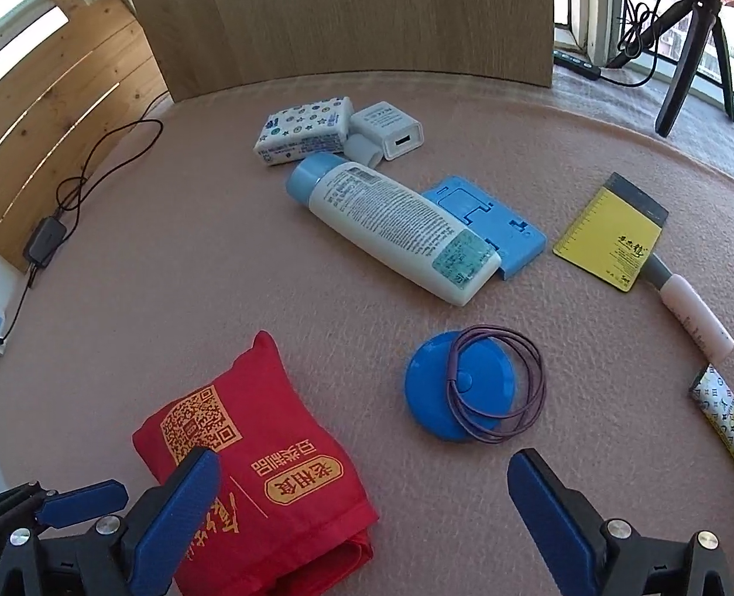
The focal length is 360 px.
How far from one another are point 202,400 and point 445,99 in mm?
300

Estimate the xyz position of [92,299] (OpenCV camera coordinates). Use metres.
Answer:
(-0.263, -0.009, 0.277)

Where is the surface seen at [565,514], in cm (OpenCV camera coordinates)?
(4.8, 4.9, 6.5)

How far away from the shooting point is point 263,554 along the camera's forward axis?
0.327 feet

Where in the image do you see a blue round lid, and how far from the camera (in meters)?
(448, 392), 0.145 meters

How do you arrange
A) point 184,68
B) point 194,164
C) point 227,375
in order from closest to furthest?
point 227,375, point 194,164, point 184,68

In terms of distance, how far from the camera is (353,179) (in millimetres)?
208

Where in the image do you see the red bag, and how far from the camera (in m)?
(255, 480), 0.116 m

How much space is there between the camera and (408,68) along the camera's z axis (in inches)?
12.90

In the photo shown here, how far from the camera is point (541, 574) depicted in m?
0.109

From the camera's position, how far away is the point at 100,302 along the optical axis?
0.883 feet

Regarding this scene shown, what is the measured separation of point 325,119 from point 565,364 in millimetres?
234

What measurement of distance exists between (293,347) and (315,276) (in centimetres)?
4.6

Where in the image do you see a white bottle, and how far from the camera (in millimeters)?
(395, 223), 186 millimeters

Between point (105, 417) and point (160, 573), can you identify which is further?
point (105, 417)

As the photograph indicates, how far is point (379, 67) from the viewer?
13.34 inches

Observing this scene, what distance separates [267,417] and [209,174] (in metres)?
0.269

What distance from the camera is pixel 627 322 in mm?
156

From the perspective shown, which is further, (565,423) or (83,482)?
(83,482)

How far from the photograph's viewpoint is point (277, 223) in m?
0.247
